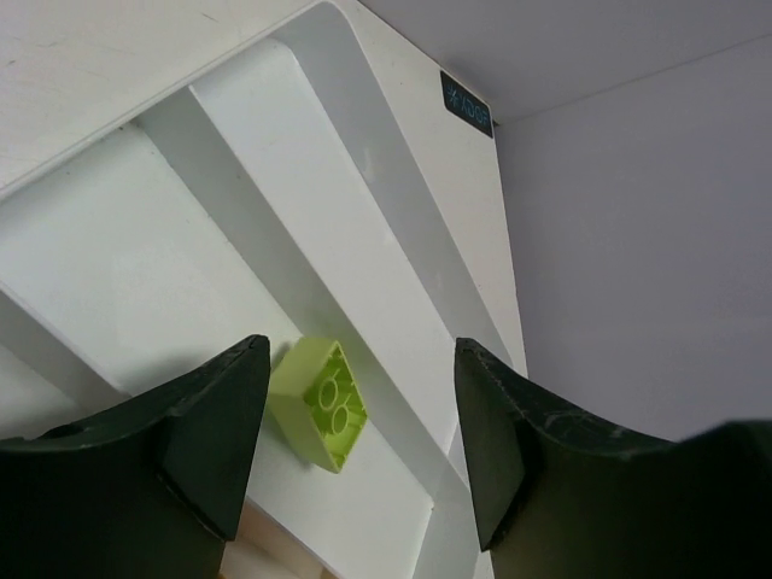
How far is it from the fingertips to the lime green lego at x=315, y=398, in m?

I estimate 0.037 m.

